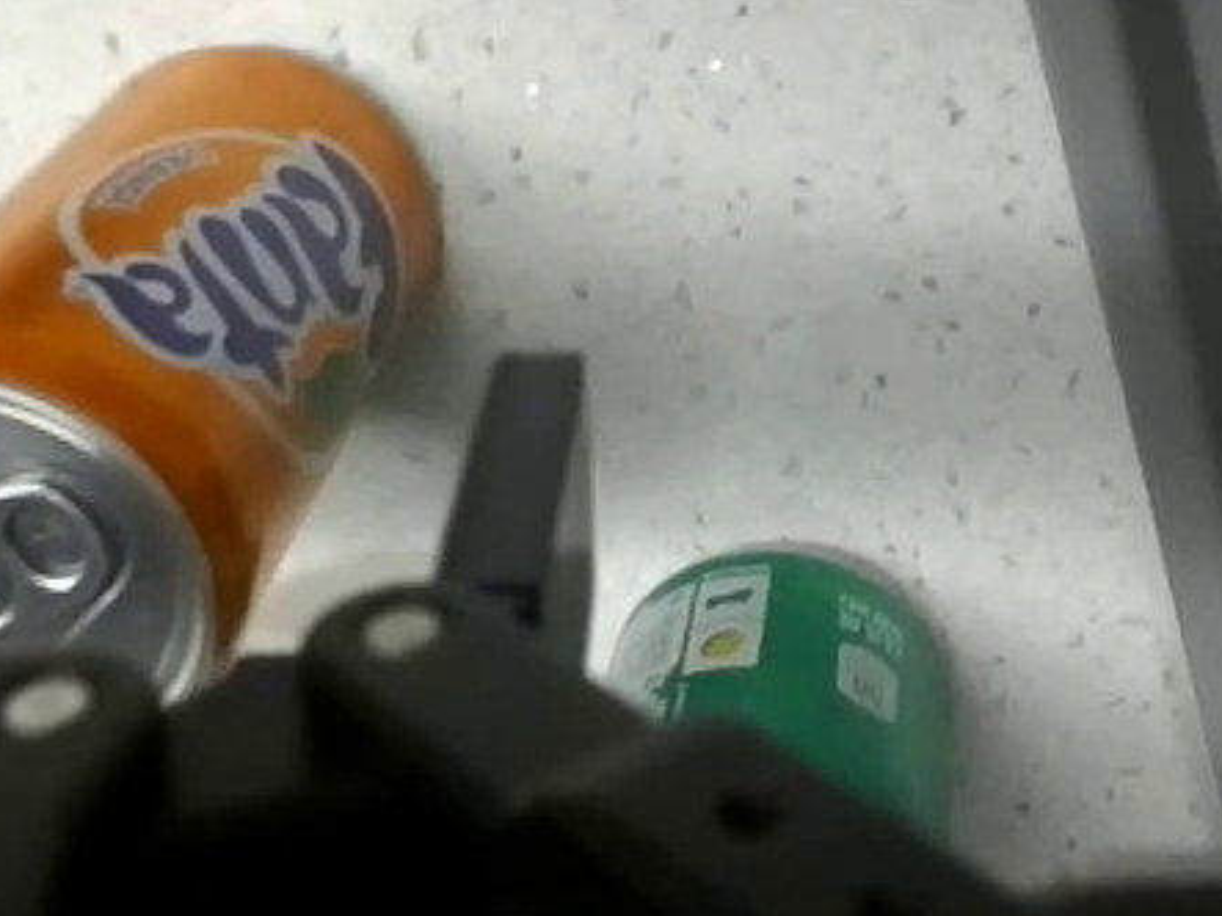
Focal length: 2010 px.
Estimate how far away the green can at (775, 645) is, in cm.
31.8
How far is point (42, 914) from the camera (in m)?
0.090
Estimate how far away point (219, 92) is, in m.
0.289
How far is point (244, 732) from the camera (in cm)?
11.3
